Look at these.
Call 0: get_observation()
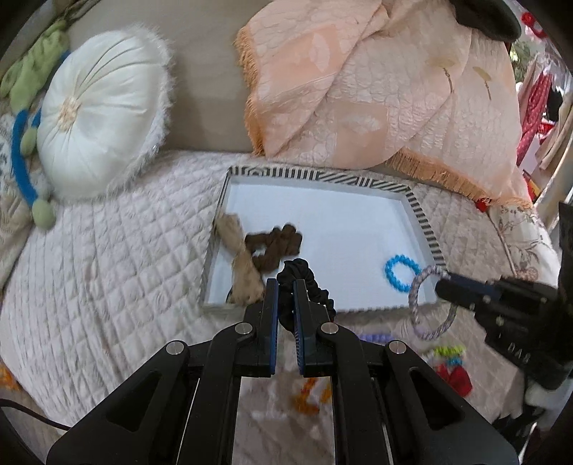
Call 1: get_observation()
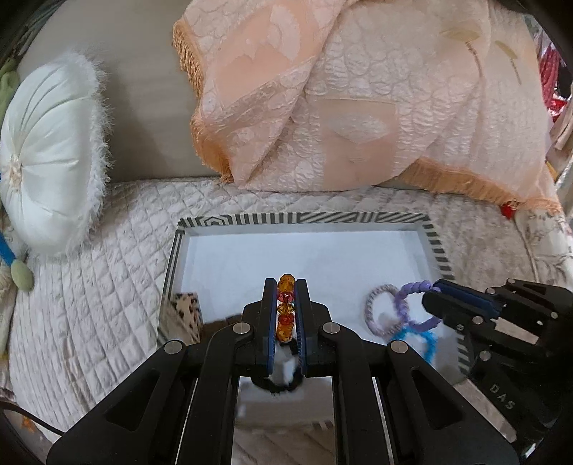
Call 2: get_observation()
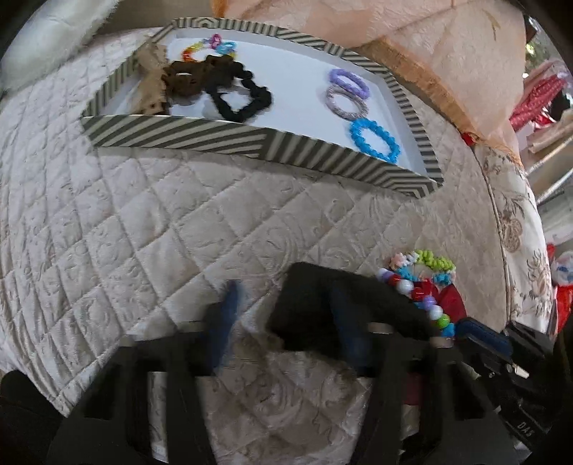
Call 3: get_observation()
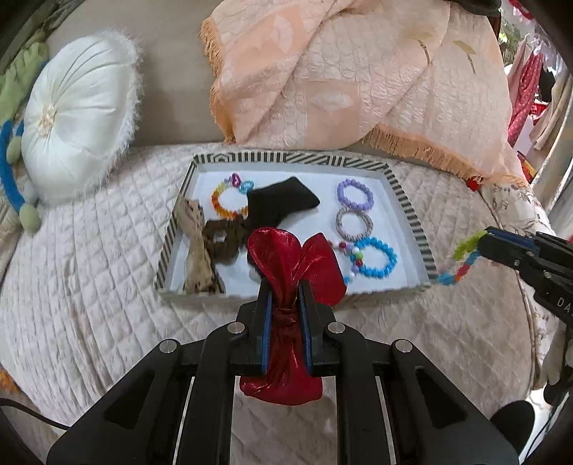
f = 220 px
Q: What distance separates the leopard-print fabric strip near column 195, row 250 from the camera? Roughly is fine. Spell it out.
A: Nine inches
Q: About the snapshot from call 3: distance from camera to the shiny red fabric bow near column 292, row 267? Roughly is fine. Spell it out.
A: Five inches
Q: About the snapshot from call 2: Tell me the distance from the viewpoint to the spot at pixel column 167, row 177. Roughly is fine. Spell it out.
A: Five inches
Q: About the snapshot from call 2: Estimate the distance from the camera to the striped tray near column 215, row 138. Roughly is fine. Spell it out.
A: Five inches
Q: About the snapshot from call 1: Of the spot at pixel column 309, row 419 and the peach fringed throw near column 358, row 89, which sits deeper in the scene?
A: The peach fringed throw near column 358, row 89
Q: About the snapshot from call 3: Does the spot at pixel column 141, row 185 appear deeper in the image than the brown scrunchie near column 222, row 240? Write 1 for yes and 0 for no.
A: 1
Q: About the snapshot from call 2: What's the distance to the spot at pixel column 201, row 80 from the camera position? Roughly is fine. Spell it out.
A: Six inches
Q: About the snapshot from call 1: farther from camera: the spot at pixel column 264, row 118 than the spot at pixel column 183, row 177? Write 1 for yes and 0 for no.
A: 0
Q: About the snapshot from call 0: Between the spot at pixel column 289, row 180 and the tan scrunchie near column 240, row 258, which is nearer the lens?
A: The tan scrunchie near column 240, row 258
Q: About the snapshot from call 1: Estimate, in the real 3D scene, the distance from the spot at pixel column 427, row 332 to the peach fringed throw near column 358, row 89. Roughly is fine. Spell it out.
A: Twelve inches
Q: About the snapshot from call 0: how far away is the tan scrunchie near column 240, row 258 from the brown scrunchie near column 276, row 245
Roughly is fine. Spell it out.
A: Two inches
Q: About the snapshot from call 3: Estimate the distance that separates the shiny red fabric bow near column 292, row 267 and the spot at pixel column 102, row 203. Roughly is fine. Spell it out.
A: Fifteen inches
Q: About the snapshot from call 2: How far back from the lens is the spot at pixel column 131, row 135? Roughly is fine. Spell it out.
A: Five inches
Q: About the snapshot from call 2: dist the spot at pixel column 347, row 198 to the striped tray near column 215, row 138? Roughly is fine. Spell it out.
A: Four inches
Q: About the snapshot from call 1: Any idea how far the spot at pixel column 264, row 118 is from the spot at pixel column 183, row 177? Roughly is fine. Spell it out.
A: Eight inches
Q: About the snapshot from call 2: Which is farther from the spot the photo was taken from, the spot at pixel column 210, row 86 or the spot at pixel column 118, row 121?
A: The spot at pixel column 210, row 86
